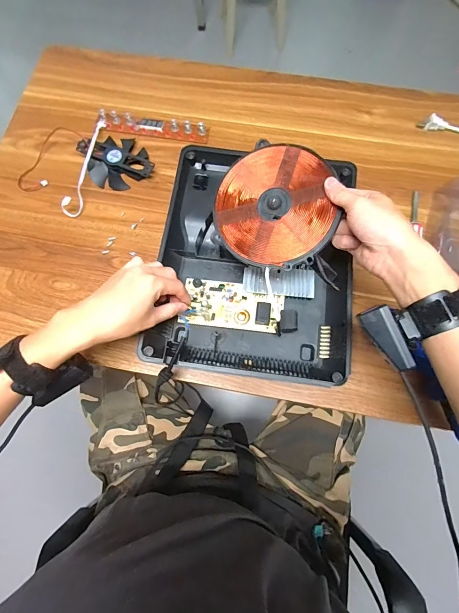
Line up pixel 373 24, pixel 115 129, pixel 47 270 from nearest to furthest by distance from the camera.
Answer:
1. pixel 47 270
2. pixel 115 129
3. pixel 373 24

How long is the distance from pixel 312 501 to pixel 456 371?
15.13 inches

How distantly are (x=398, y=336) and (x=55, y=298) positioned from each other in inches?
18.76

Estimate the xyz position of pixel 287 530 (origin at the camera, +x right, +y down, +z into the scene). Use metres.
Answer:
(0.089, 0.344, 0.501)

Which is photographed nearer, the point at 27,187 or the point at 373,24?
the point at 27,187

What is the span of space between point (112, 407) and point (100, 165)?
432 mm

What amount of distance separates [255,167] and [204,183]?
0.420 feet

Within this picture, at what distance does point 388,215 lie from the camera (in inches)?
12.77

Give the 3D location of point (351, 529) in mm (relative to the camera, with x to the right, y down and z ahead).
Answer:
(245, 447, 653)

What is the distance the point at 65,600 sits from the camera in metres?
0.223

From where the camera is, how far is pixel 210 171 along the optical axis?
0.531 metres

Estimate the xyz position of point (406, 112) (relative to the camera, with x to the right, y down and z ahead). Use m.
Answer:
(0.334, -0.367, 0.615)

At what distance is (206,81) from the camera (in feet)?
2.027

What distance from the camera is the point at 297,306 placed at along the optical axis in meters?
0.477

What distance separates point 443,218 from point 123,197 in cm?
52.1

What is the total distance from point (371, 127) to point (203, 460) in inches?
26.80

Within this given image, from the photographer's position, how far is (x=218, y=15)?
1.693 meters

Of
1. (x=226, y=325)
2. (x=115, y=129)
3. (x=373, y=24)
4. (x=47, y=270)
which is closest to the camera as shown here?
(x=226, y=325)

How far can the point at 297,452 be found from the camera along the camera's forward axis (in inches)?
23.54

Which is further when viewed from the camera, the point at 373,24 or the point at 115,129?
the point at 373,24

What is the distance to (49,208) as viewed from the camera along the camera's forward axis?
0.552 metres

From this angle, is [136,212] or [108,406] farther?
[108,406]

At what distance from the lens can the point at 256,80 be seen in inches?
24.68
